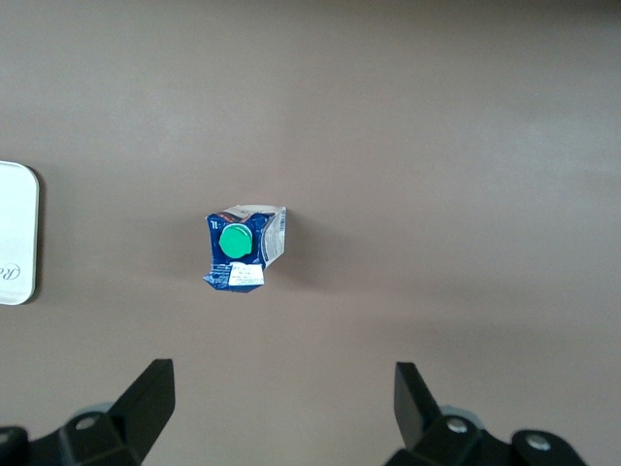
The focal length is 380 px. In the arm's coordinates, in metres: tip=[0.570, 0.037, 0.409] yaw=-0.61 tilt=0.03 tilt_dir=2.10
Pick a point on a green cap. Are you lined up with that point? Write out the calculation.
Green cap: pixel (236, 238)
Spot straight below the gripper: (310, 245)
Gap right in the picture ≈ -0.066 m
Gap up in the picture ≈ 0.035 m
Picture right, in the arm's axes = (cos(yaw), sin(yaw)) = (cos(-0.61), sin(-0.61)) = (0.820, -0.573)
Picture up, in the arm's axes = (-sin(yaw), cos(yaw)) = (0.573, 0.820)
Move = gap right × picture right + gap up × picture up = -0.066 × (0.820, -0.573) + 0.035 × (0.573, 0.820) = (-0.034, 0.067) m
Target = tip + move = (0.570, 0.037) + (-0.034, 0.067) = (0.536, 0.104) m
Length of the move = √((-0.034)² + 0.067²) = 0.075 m
Lined up (within 0.02 m)? 0.075 ≥ 0.02, so no
